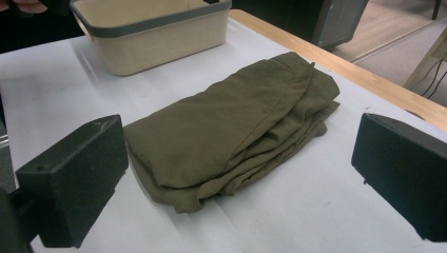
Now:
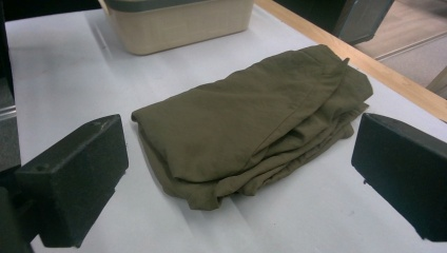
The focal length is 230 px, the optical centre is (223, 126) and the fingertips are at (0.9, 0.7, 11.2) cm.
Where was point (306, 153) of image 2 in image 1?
[282, 152]
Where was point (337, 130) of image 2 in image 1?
[311, 128]
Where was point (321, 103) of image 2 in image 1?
[292, 106]
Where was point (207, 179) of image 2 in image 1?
[190, 185]
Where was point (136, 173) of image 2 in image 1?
[126, 186]
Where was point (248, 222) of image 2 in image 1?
[232, 221]
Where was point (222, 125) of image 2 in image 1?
[203, 134]
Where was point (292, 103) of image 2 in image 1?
[266, 108]
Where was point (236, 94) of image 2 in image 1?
[215, 104]
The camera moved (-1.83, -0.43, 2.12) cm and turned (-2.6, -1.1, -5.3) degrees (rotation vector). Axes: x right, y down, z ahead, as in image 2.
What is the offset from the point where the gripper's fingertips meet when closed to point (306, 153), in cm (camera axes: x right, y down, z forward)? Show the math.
Same point in image 1: (282, 152)
Lens distortion: small
Corrected for the turn = (282, 152) rotated by (2.6, 1.1, 5.3) degrees = (284, 147)
Disparity in x = 284 − 306 = -22 px
Pixels from centre = 284 − 223 = 61 px
Depth = (focal length × move right − pixels from centre × move ahead) / disparity = (230 × (-1.83) − 61 × 2.12) / (-22) = (-420.9 − 129.32) / (-22) = -550.22 / (-22) = 25.0 cm
Right of the camera = (x − centre x) × depth / focal length = (306 − 223) × 25.0 / 230 = 9.0 cm
Down from the camera = (y − centre y) × depth / focal length = (153 − 126) × 25.0 / 230 = 2.9 cm
From the fingertips = (right, down, depth) − fingertips = (9.0, 2.9, 25.0) − (0.9, 0.7, 11.2) = (8.1, 2.2, 13.8) cm
Is that point where the fingertips would close? no
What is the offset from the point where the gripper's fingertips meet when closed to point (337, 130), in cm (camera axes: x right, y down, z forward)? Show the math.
Same point in image 1: (311, 128)
Lens distortion: small
Corrected for the turn = (311, 128) rotated by (2.6, 1.1, 5.3) degrees = (316, 126)
Disparity in x = 316 − 337 = -21 px
Pixels from centre = 316 − 223 = 93 px
Depth = (focal length × move right − pixels from centre × move ahead) / disparity = (230 × (-1.83) − 93 × 2.12) / (-21) = (-420.9 − 197.16) / (-21) = -618.06 / (-21) = 29.4 cm
Right of the camera ≈ 14.8 cm
Down from the camera ≈ 0.5 cm
From the fingertips = (right, down, depth) − fingertips = (14.8, 0.5, 29.4) − (0.9, 0.7, 11.2) = (13.9, -0.2, 18.2) cm
Is that point where the fingertips would close? no
